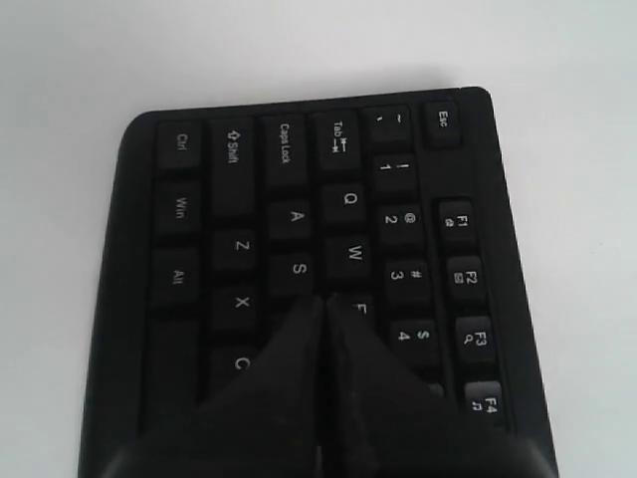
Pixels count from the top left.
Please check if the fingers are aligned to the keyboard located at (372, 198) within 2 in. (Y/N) Y.
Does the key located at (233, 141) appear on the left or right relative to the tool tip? Left.
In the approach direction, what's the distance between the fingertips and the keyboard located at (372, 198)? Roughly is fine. 2 in.
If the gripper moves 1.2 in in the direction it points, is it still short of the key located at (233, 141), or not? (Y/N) Y.
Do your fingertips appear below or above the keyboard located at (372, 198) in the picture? Below.
